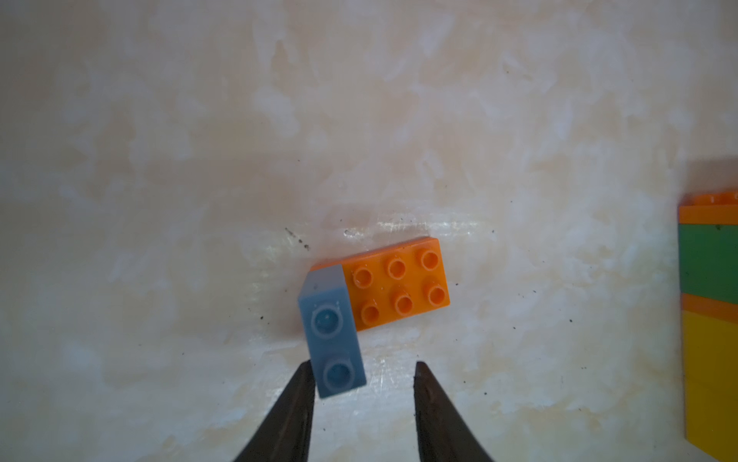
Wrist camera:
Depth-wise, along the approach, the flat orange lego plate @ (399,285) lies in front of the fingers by 3.6 cm.
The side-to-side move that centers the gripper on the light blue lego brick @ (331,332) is 1.0 cm left.
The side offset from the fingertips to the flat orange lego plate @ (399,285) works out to 1.7 cm right.
